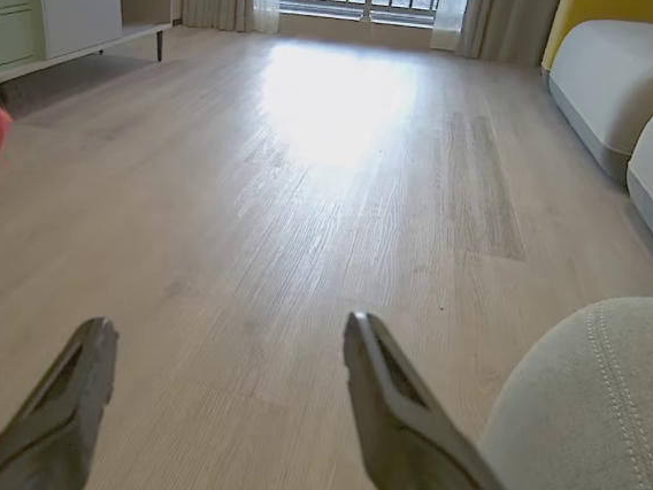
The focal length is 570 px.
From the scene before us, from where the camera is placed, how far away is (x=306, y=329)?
960 millimetres

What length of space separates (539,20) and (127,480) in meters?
3.32

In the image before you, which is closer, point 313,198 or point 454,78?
point 313,198

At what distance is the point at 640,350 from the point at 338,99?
197.1 cm

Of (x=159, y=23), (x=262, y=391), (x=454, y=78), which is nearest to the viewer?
(x=262, y=391)

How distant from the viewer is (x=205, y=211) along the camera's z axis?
4.253 ft

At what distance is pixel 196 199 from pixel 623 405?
109.8cm

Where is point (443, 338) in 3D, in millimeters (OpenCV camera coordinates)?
(188, 156, 996)

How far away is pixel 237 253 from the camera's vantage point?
1143mm

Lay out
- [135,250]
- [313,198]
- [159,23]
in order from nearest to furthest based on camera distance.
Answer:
1. [135,250]
2. [313,198]
3. [159,23]

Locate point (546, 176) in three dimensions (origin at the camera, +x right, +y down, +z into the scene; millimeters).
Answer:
(611, -193, 1743)

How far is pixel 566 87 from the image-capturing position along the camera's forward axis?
2264 mm

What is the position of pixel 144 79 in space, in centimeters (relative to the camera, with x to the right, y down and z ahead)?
(-75.1, -68.4, 226.9)

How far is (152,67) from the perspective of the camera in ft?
8.07

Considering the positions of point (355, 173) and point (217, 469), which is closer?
point (217, 469)

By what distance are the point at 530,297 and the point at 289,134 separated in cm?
97.5

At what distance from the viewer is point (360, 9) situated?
11.659 feet

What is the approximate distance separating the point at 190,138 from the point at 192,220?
1.833ft

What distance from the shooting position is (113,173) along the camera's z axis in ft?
4.64

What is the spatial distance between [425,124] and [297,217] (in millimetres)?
956

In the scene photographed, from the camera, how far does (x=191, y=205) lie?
131.0cm

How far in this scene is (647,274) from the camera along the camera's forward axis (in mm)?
1303

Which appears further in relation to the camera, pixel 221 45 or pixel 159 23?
pixel 221 45
